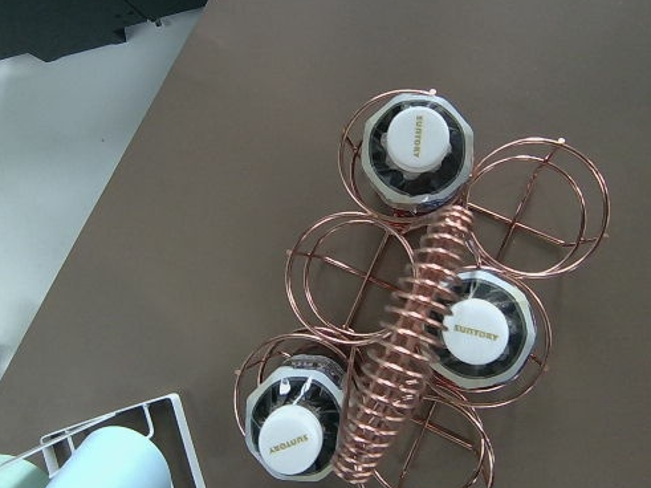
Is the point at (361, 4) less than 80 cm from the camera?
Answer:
yes
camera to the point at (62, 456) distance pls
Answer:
Somewhere near 54.9 cm.
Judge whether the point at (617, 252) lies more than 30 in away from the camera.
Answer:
no
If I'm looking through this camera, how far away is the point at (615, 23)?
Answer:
Maybe 49.1 cm.
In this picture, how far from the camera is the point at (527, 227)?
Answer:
The depth is 49.3 cm.
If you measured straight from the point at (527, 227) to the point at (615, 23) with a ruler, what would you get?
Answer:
Best guess: 17.8 cm.
